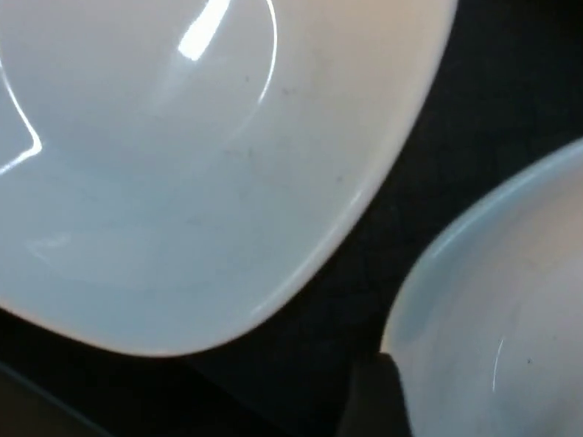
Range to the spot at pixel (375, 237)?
15.8 cm.
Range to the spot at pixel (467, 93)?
15.2 cm.
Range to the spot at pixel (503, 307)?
15.5 cm.
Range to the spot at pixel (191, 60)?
15.0 cm.
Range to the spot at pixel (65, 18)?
14.9 cm.
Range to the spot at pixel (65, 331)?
13.7 cm.
